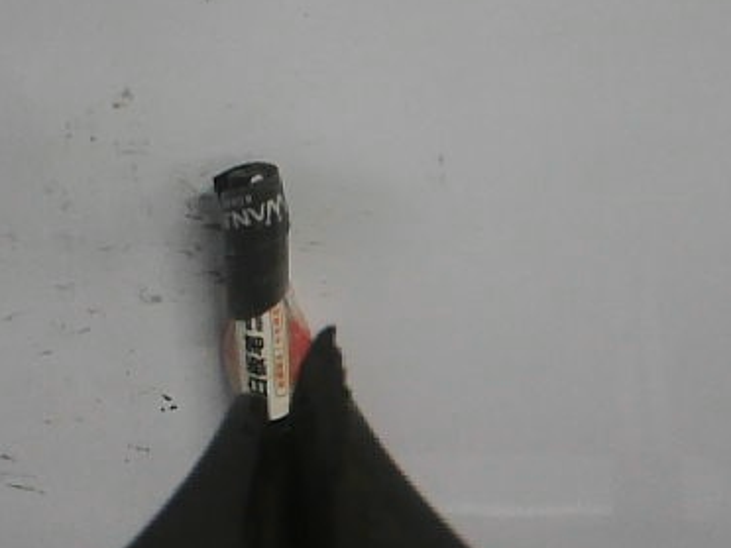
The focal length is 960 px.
1. Tell me the distance between the surface at (x=36, y=83) and the surface at (x=643, y=515). Answer in m. No need to be exact. Return JSON.
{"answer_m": 0.26}
2. Depth check: which is nearer the camera, the surface at (x=643, y=515) or the surface at (x=407, y=154)? Return JSON.
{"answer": "surface at (x=407, y=154)"}
3. Report the depth value at the surface at (x=61, y=10). Answer in m. No need to be exact. Return JSON.
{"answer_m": 0.28}
4. What's the z-distance of the surface at (x=207, y=372) from the camera, in m? No need to be exact. Return JSON.
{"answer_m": 0.32}
